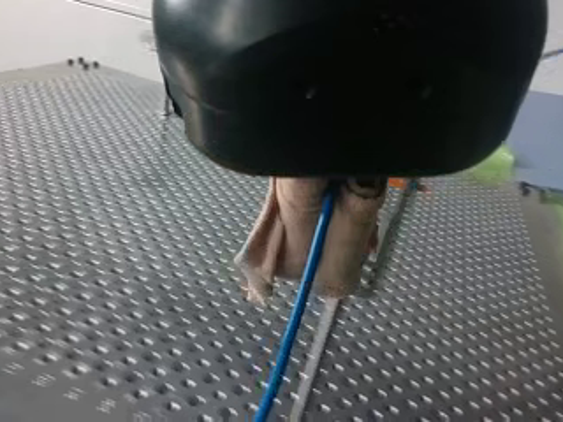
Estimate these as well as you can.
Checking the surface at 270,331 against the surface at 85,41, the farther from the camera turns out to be the surface at 85,41.
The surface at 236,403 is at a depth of 30.7 centimetres.
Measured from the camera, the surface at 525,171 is 85.8 centimetres away.
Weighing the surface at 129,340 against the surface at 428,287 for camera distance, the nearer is the surface at 129,340.
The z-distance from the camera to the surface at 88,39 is 142.3 centimetres.
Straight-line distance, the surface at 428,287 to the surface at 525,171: 48.2 centimetres.
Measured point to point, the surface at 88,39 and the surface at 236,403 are 133.6 centimetres apart.
